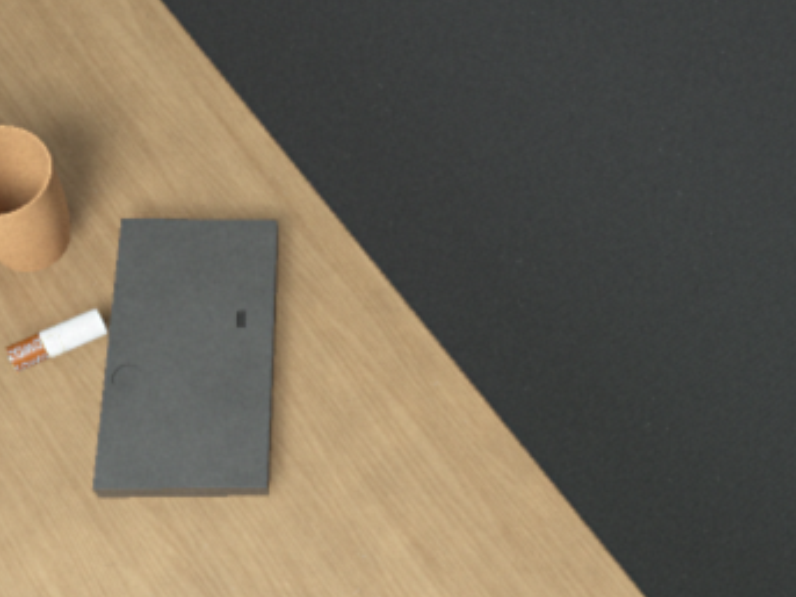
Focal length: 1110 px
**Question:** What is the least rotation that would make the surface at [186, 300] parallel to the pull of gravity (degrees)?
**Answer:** 90 degrees

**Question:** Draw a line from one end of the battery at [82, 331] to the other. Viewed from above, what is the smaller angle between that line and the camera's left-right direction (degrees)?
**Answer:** 28 degrees

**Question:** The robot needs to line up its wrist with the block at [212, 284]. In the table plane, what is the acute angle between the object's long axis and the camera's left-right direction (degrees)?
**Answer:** 89 degrees

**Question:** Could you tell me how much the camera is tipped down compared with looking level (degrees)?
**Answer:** 65 degrees

